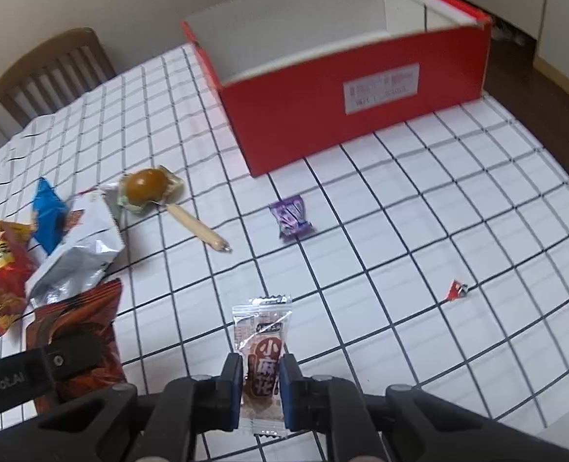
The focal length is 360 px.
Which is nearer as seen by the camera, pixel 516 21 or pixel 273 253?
pixel 273 253

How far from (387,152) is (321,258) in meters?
0.130

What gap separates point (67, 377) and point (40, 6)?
1.244 meters

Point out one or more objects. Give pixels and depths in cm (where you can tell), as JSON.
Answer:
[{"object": "small clear-wrapped snack", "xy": [262, 335]}, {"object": "red box", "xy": [347, 91], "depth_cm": 29.8}, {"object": "purple candy", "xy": [291, 217], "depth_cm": 30.3}]

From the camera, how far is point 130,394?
0.079 metres

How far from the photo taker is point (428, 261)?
26.6 centimetres

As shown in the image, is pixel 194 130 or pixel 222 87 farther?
pixel 194 130

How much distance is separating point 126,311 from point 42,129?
46.6cm

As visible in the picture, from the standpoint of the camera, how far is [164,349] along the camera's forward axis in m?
0.266

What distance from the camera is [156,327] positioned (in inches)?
10.96

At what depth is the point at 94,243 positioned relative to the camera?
0.281 m

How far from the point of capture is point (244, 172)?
35.5 cm

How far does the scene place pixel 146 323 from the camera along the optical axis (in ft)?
0.927

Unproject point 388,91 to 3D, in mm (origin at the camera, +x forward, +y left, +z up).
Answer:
(312, -97, 131)

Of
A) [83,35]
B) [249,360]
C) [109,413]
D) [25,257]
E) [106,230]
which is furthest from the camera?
[83,35]

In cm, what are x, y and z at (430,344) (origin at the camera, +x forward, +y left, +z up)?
(23.1, -10.3, -7.6)

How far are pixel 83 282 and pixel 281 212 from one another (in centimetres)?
19.6

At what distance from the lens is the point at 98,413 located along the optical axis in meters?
0.067
